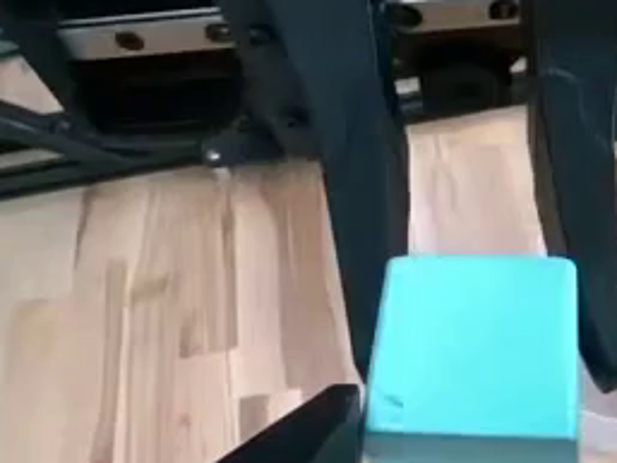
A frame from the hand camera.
camera distance the spot at x=75, y=425 minus the spot at x=464, y=445	47 cm
depth reading for the light blue cube at pixel x=474, y=411	10 cm
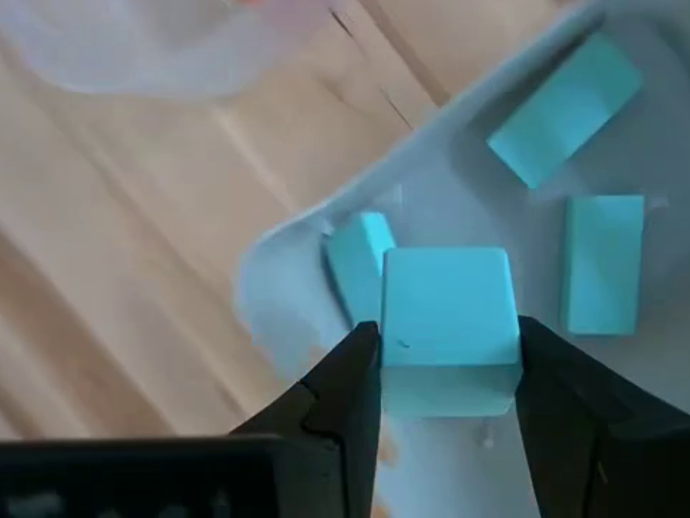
camera distance the spot at x=304, y=48 minus the light blue cube at pixel x=447, y=324	13 cm
depth reading for the spot at x=7, y=341	29 cm
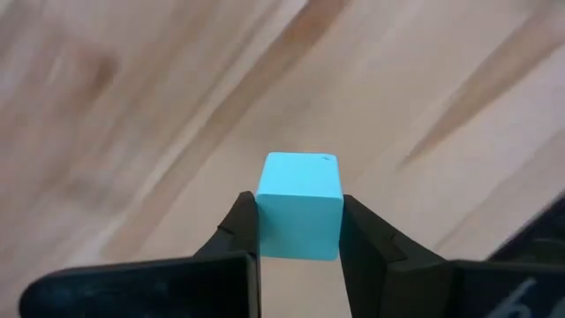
camera distance the spot at x=109, y=123 minus the blue cube at pixel x=299, y=205	4 cm
depth reading for the spot at x=88, y=262	16 cm
